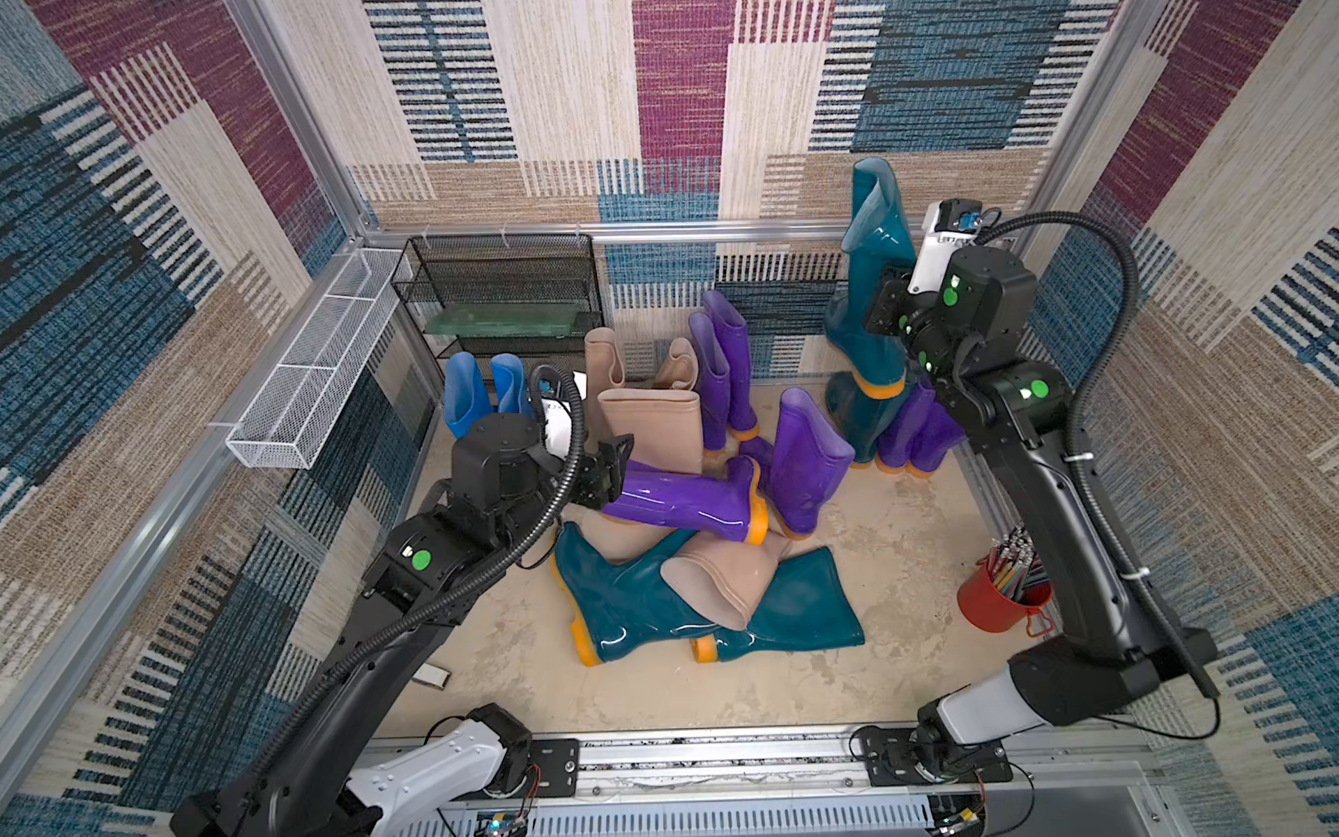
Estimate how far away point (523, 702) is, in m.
0.81
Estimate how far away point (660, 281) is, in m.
1.07
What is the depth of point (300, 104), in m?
0.78
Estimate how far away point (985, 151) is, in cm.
87.6
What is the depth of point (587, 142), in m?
0.85
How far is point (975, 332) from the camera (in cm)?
45.7
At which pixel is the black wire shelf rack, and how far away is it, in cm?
(535, 298), 109.5 cm
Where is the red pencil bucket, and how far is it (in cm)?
(977, 593), 91.6 cm
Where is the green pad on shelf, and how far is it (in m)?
(464, 319), 1.000 m
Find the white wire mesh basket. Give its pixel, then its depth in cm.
(289, 417), 72.3 cm
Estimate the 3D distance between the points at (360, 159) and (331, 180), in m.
0.06
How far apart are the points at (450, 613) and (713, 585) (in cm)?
42.3
